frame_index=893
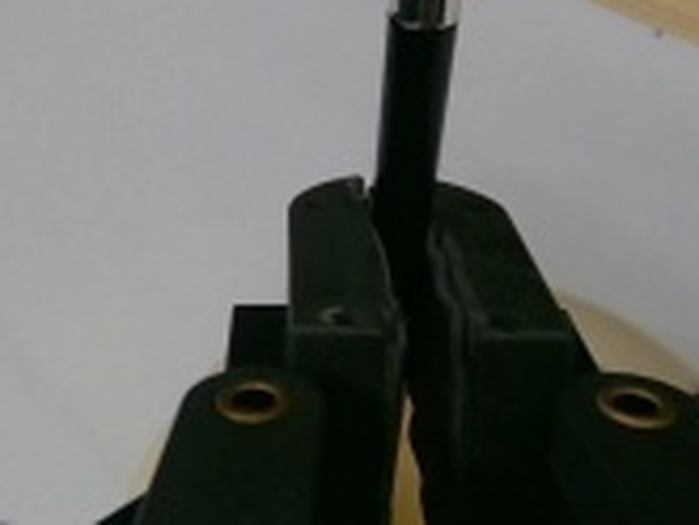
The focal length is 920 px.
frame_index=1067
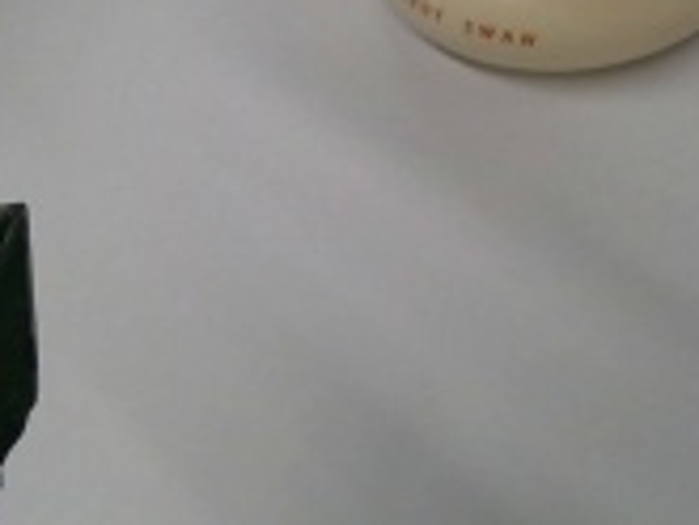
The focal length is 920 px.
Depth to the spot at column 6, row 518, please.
195 mm

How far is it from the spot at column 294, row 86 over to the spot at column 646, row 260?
101 mm

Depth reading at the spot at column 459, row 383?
193 mm

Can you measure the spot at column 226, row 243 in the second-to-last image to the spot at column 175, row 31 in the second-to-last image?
94 mm

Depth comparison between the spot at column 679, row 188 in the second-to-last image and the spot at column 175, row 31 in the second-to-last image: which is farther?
the spot at column 175, row 31 in the second-to-last image

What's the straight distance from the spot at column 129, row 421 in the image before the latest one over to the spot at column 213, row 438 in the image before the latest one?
199 mm

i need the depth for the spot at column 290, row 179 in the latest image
229 mm

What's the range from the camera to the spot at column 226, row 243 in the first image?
278 mm

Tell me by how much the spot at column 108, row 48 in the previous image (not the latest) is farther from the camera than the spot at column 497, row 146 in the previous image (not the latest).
52 mm

